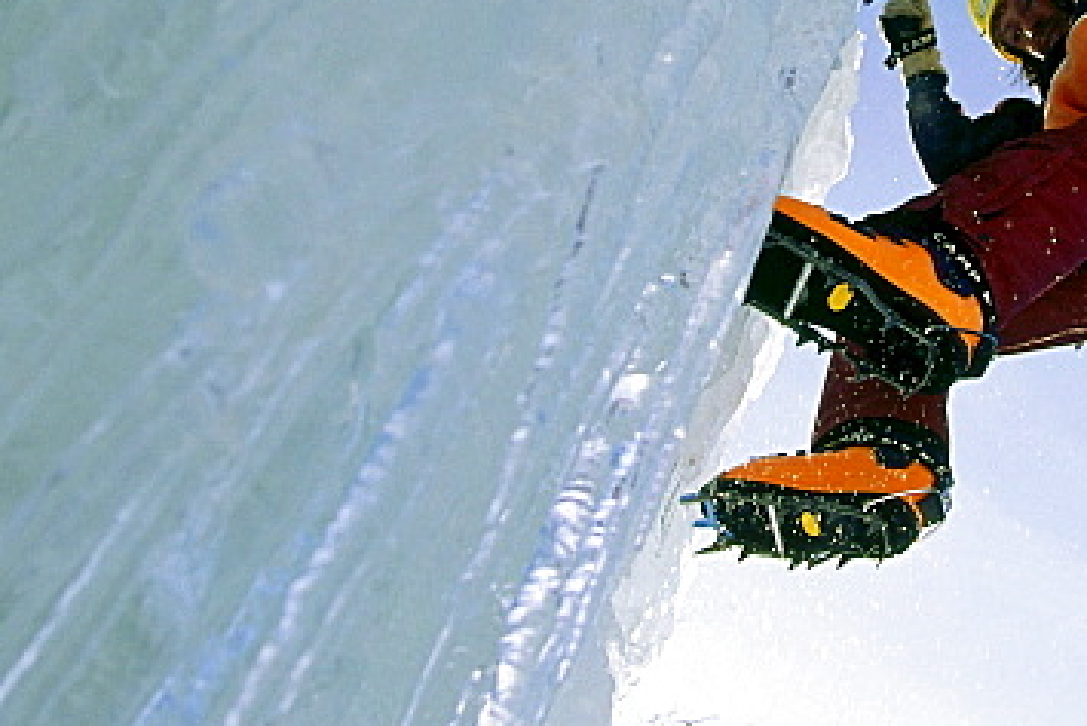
How far off is the orange boot seen at (828, 500) from whoever took this picture? Use feet. -> 6.8 feet.
What's the range from the camera to the ice climber? Use feet. -> 6.6 feet.
Need depth of the red pant from the camera. Use feet. -> 6.7 feet.
Give me the depth of the spot at pixel (341, 307). Use feet. -> 3.8 feet.
How far away from the viewer does the spot at pixel (362, 114) sit? Use feet. -> 3.8 feet.
